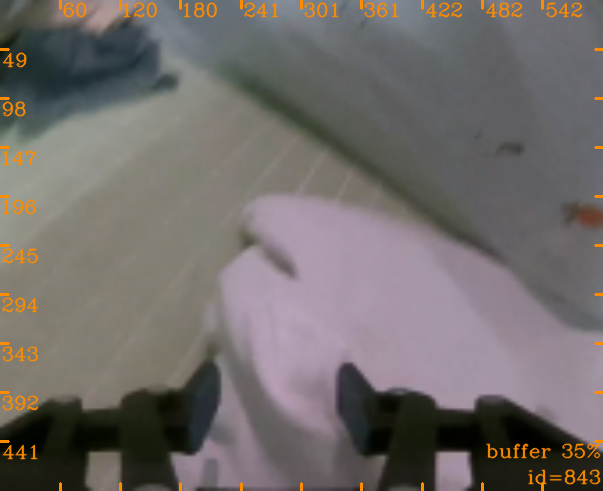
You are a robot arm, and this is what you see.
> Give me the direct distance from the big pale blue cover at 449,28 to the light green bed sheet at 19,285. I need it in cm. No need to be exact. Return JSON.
{"answer_cm": 38}
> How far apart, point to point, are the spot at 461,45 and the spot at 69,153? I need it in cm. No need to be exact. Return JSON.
{"answer_cm": 34}
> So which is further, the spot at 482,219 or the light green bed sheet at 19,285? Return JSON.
{"answer": "spot at 482,219"}
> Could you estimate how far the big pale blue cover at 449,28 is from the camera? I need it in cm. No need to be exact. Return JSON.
{"answer_cm": 32}
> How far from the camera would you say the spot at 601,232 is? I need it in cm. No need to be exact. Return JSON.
{"answer_cm": 35}
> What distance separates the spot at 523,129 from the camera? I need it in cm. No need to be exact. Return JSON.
{"answer_cm": 34}
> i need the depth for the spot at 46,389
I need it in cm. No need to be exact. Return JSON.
{"answer_cm": 20}
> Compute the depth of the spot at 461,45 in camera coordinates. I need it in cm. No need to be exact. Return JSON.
{"answer_cm": 32}
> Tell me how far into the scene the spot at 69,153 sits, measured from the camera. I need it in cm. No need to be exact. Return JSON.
{"answer_cm": 32}
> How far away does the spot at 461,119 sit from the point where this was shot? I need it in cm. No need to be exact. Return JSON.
{"answer_cm": 36}
